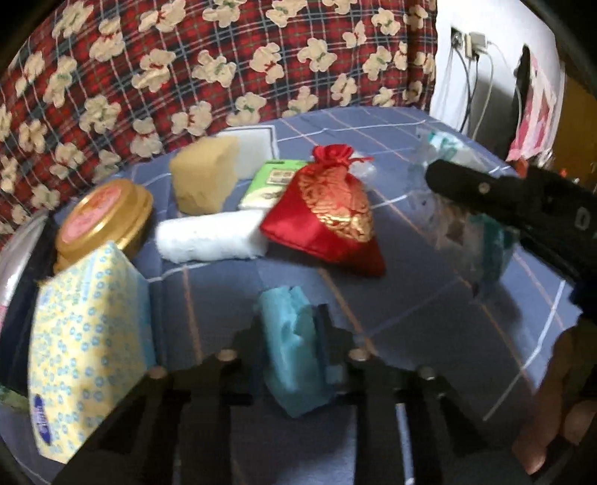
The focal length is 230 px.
(1) Depth check: which is nearer the camera, pixel <341, 363> or the red pouch at pixel <332, 209>?
Solution: Pixel <341, 363>
(2) How far is it from the red pouch at pixel <332, 209> over to the blue sponge at pixel <295, 351> (millimetres)?
Solution: Approximately 77 millimeters
(3) Camera-to-pixel <431, 177> range (millimetres)?
Solution: Approximately 99 millimeters
